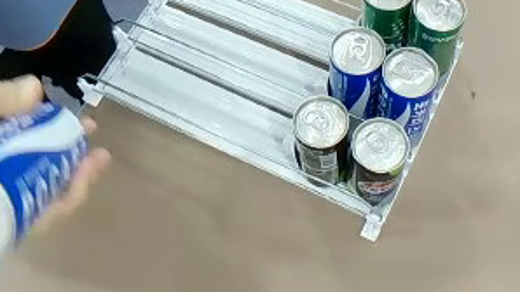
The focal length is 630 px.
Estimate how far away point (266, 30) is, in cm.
74.7
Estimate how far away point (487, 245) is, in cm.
61.9
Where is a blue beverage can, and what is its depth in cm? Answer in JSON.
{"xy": [412, 77], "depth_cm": 55.0}
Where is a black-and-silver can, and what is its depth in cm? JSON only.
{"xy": [321, 114], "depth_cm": 56.5}
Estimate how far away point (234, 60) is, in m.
0.735
